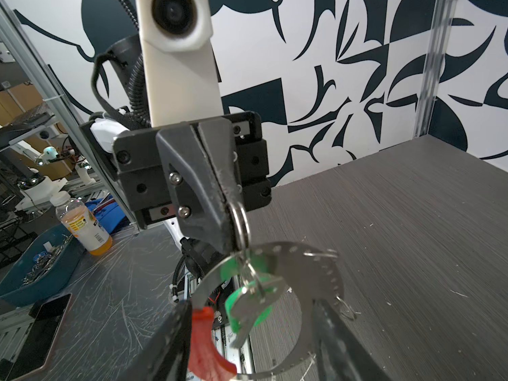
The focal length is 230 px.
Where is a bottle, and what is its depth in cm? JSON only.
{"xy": [83, 227], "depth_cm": 62.6}
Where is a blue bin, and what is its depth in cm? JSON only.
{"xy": [38, 277], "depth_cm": 60.4}
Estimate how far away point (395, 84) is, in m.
0.725
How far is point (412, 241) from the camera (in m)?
0.488
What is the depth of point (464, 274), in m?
0.416
